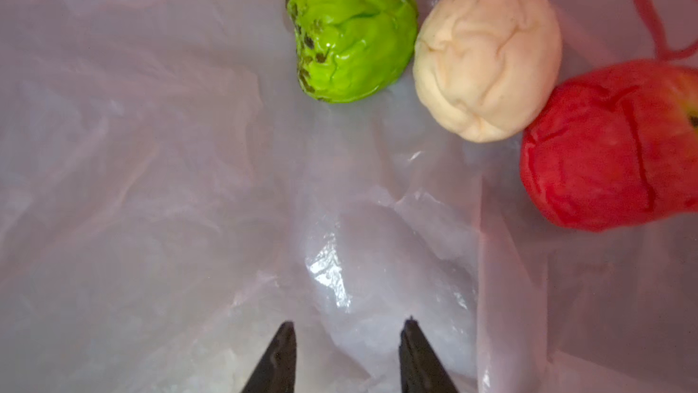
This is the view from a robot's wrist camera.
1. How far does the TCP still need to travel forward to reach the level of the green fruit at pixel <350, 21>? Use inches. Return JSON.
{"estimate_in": 4.1}
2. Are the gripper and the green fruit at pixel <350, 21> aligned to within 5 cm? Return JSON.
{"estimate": false}
